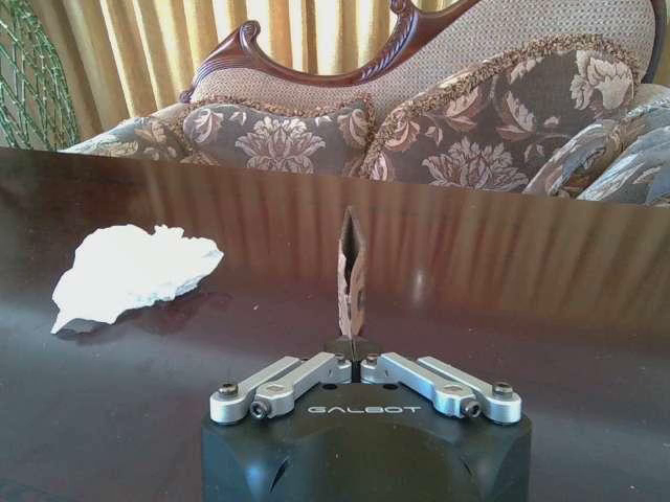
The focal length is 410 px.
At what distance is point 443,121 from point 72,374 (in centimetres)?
122.0

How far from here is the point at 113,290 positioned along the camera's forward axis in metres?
0.272

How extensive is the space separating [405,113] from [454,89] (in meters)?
0.159

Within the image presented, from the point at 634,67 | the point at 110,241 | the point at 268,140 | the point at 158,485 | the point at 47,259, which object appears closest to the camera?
the point at 158,485

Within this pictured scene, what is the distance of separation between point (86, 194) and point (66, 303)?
0.224m

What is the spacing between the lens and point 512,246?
0.338 meters

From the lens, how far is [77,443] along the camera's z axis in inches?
7.85

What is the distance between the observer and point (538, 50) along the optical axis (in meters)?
1.123

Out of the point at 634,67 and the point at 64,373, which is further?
the point at 634,67

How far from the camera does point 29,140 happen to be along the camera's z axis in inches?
73.27

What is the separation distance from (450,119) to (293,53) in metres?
1.129

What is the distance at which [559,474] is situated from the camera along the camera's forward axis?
0.603 ft

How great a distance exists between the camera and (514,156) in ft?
3.936

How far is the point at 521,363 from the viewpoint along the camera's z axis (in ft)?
0.776

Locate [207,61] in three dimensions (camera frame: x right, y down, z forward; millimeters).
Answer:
(-497, -778, 1643)

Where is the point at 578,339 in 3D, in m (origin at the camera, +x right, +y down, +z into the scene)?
(0.153, 0.053, 0.252)

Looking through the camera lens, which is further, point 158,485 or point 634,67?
point 634,67
